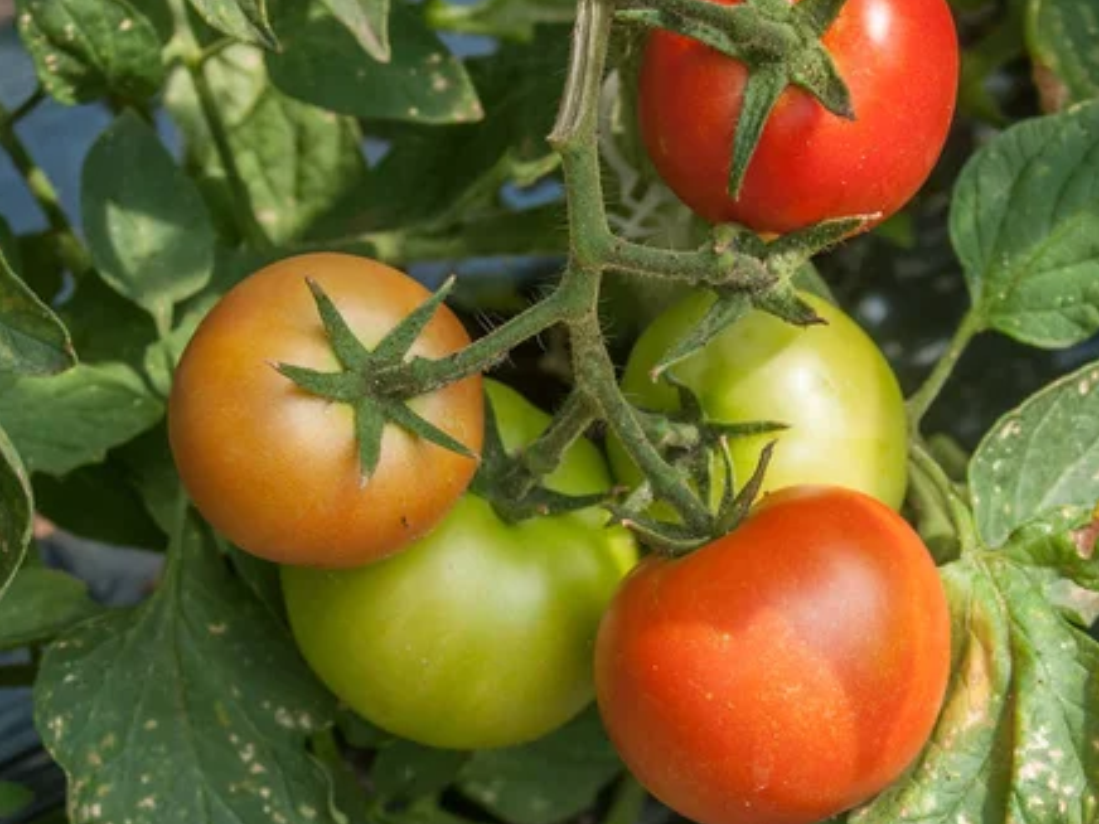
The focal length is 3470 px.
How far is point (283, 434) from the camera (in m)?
0.598
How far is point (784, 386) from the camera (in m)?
0.654
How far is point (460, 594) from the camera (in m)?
0.646
